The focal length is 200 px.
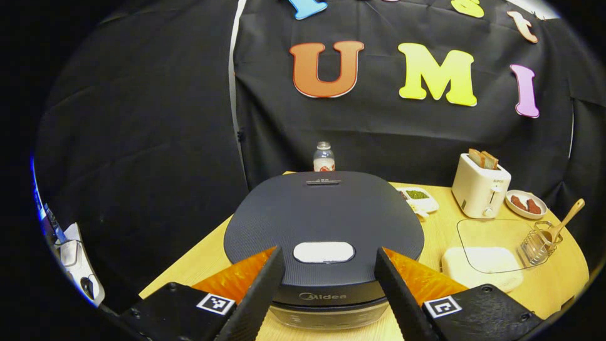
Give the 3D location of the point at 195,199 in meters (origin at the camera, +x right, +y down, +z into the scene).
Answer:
(-0.481, 0.139, 0.784)

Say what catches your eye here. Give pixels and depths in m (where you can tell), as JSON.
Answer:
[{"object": "cooker", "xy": [323, 227], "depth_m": 0.180}, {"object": "wooden spoon", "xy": [573, 211]}, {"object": "pale oval button", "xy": [323, 252]}, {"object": "lidded rice box", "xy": [482, 262], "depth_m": 0.214}, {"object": "wire holder", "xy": [538, 244]}]

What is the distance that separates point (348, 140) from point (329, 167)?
254mm

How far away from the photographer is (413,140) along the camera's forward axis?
2.198 ft

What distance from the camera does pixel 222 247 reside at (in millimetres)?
403

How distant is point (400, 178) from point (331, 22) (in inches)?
31.93

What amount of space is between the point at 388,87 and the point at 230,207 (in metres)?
0.925

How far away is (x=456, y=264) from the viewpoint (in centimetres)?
23.9

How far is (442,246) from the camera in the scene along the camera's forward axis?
332 millimetres

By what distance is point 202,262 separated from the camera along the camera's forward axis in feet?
1.155

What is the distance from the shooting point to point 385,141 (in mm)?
712

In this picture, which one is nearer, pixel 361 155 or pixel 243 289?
pixel 243 289

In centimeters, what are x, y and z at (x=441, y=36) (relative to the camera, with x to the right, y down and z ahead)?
(50.0, -61.8, 46.6)

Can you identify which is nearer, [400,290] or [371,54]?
[400,290]

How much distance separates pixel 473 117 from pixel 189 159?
115.6cm

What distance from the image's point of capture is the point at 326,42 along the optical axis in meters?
0.652

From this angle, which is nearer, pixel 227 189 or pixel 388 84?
pixel 388 84

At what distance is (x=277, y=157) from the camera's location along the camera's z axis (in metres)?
0.895
